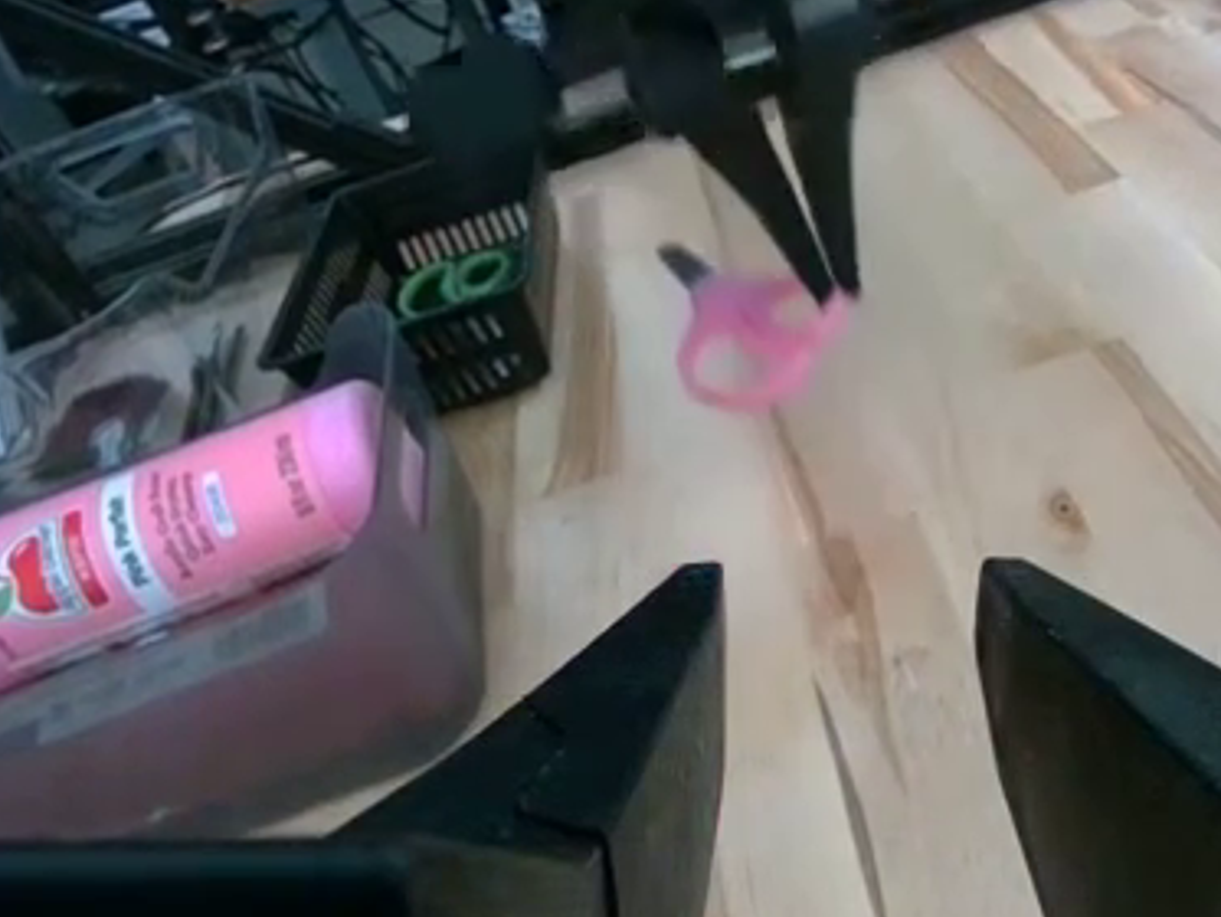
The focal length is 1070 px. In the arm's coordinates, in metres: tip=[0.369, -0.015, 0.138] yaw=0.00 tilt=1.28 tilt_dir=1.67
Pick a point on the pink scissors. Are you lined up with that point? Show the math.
Pink scissors: pixel (734, 302)
Going straight down, the gripper lands: below the picture
Error right in the picture ≈ -0.072 m
Error up in the picture ≈ 0.315 m
Picture right, in the arm's axes = (cos(yaw), sin(yaw)) = (cos(0.00), sin(0.00)) = (1.000, 0.000)
Picture up, in the arm's axes = (-sin(yaw), cos(yaw)) = (0.000, 1.000)
Move = error right × picture right + error up × picture up = -0.072 × (1.000, 0.000) + 0.315 × (0.000, 1.000) = (-0.072, 0.315) m
Goal = tip + move = (0.369, -0.015) + (-0.072, 0.315) = (0.297, 0.300) m
Distance to move = √((-0.072)² + 0.315²) = 0.323 m
Lined up (within 0.02 m)? 0.323 ≥ 0.02, so no
